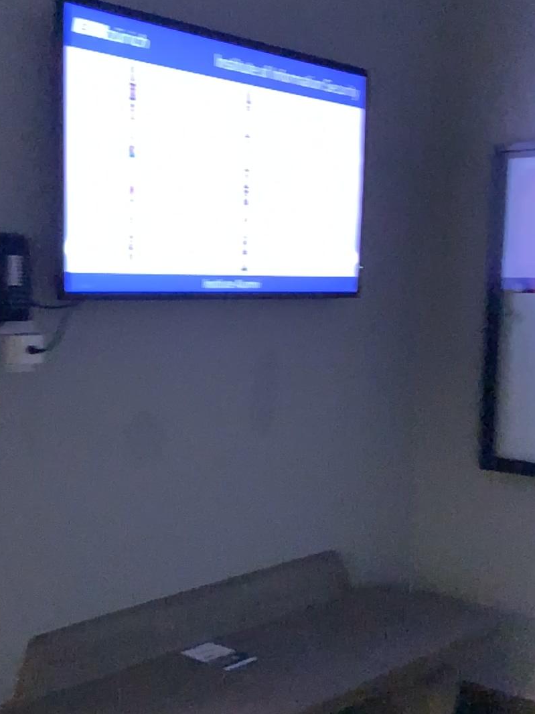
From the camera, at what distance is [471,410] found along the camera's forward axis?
153 inches

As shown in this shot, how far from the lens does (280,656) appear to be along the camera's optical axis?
3042 millimetres

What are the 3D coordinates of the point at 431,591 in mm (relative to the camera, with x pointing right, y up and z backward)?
(594, -852, -3899)

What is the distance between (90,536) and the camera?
9.33ft

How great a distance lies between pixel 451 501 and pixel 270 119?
1594 millimetres

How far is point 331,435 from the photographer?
365 cm

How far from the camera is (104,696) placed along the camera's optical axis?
2664 mm

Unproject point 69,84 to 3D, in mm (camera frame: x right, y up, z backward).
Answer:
(-485, 668, -2607)

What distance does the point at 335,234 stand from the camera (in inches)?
136

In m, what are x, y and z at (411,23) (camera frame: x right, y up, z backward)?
(0.50, 1.17, -3.82)

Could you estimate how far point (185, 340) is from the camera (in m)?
3.08

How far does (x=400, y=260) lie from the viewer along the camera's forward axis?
3.87m

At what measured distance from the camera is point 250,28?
10.5ft
